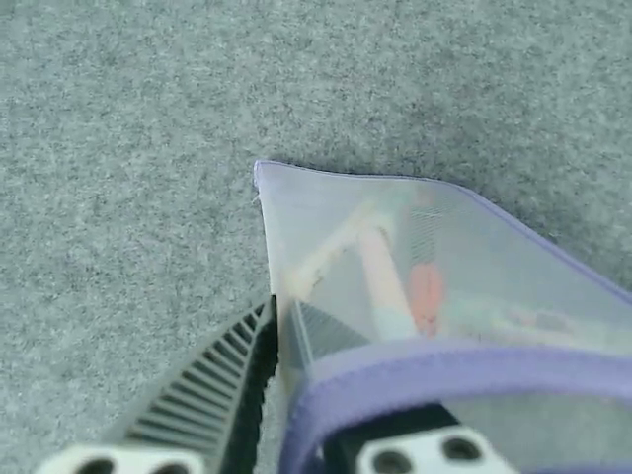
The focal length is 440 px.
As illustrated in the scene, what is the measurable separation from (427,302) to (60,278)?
0.720 feet

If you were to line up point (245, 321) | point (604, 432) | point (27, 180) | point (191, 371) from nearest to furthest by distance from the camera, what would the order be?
1. point (191, 371)
2. point (245, 321)
3. point (604, 432)
4. point (27, 180)

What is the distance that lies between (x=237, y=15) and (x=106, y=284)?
0.193 meters

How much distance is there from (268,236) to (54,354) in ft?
0.478

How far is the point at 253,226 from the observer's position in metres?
0.279

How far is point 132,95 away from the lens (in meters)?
0.289

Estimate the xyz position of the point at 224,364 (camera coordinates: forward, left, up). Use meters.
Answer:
(0.101, 0.020, -0.029)

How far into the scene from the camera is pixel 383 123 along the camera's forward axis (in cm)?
28.9

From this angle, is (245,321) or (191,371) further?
(245,321)

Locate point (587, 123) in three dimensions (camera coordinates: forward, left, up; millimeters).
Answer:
(291, -177, 74)

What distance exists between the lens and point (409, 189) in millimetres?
275

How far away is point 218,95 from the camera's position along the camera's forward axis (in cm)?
28.9

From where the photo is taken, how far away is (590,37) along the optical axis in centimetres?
29.9

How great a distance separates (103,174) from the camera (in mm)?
282

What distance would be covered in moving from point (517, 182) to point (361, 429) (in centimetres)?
24.9

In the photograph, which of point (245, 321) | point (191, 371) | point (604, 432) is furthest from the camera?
point (604, 432)

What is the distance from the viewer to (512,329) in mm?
250

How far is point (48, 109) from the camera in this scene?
0.941 ft

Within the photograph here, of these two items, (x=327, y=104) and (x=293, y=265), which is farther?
(x=327, y=104)

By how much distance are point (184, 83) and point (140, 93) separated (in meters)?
0.029

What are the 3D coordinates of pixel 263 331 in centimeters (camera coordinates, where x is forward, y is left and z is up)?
(11.6, 1.3, -2.4)

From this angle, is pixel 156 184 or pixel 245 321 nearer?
pixel 245 321

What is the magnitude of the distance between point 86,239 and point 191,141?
0.088 metres
